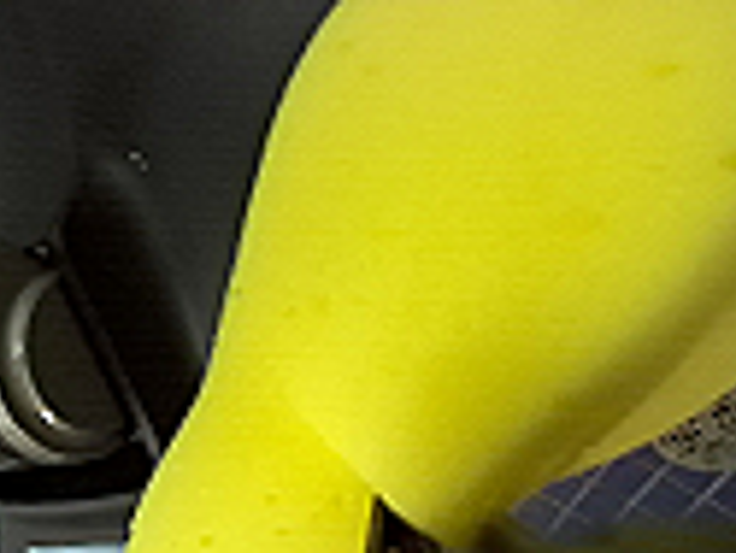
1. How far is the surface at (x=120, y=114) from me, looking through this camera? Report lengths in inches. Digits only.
11.6
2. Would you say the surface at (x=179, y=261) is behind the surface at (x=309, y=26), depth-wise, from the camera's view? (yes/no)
Yes.
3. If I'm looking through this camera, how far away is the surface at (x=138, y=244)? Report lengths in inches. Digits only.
12.0
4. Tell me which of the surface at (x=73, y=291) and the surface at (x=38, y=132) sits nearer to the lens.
surface at (x=73, y=291)
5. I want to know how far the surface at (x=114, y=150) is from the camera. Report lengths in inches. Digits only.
11.8
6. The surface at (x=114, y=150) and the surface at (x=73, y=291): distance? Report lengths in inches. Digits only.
3.5
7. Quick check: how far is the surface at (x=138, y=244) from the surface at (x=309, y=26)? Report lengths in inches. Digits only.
6.3
